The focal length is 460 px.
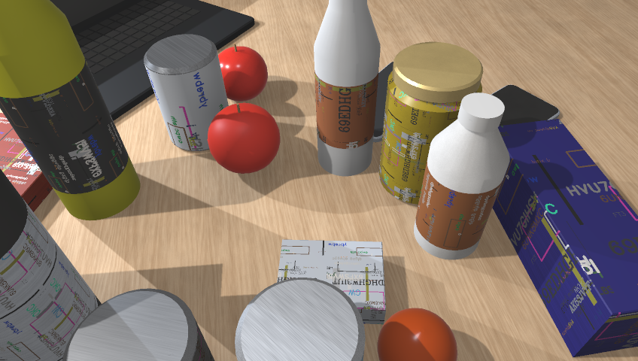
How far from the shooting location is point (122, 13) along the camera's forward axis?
0.739 meters

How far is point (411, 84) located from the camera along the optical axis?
0.369 m

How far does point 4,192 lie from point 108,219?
0.218 m

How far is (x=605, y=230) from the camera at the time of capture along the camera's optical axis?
35.0 cm

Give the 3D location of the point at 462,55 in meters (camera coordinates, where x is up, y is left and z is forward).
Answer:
(0.107, -0.123, 0.393)

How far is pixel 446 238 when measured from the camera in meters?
0.397

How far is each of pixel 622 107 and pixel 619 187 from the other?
14.4 centimetres

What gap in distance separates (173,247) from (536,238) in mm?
323

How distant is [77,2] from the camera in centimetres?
69.3

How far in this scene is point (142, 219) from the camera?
459 mm

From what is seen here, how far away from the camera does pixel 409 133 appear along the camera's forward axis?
0.398 m

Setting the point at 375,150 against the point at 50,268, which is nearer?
the point at 50,268

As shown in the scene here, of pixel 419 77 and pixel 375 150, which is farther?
pixel 375 150

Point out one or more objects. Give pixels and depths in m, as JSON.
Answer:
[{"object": "can", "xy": [186, 87], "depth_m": 0.460}, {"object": "jar", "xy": [422, 110], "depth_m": 0.375}, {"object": "bottle", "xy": [462, 179], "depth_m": 0.344}, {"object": "box", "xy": [571, 236], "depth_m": 0.347}]

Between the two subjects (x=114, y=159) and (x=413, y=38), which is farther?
(x=413, y=38)

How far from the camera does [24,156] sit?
491mm

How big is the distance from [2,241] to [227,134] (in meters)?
0.233

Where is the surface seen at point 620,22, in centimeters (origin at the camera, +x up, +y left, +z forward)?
(24.1, -46.0, 70.1)
